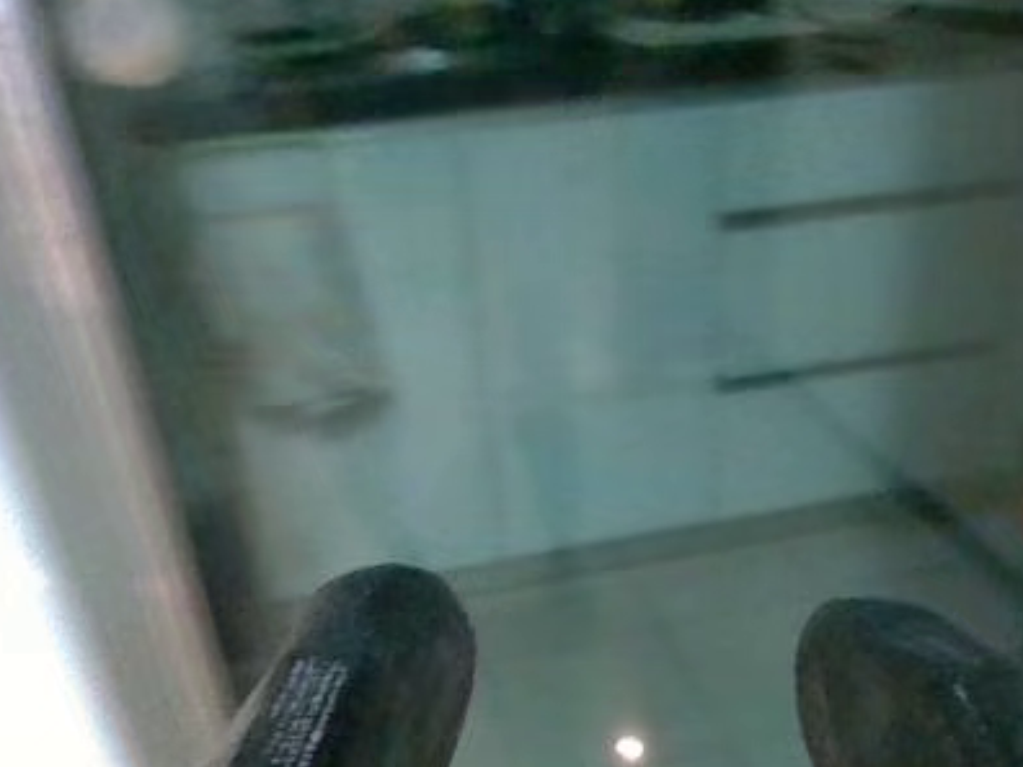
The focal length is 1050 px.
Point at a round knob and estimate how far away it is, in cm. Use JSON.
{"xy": [117, 27], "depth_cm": 44.5}
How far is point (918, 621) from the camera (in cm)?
9.1
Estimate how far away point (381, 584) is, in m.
0.090
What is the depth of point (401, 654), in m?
0.077
